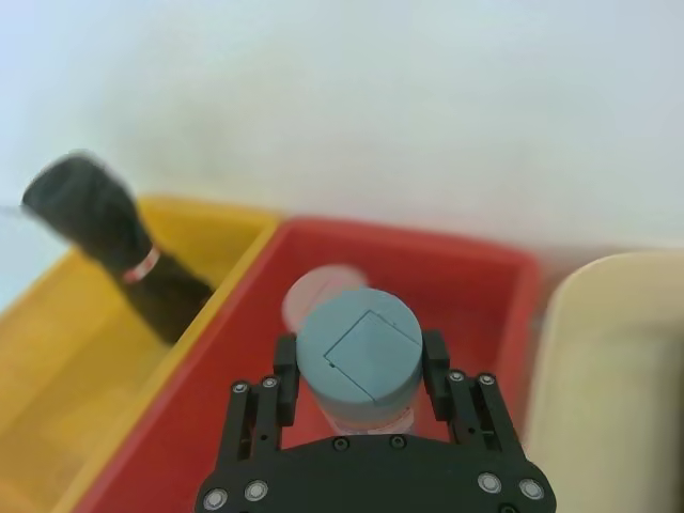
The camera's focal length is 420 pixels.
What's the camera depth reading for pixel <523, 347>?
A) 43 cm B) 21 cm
B
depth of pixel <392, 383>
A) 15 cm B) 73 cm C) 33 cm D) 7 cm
A
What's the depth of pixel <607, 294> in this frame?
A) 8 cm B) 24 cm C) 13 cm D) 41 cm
B
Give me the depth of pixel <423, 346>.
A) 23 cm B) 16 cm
B
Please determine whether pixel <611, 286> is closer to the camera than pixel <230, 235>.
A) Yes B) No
A
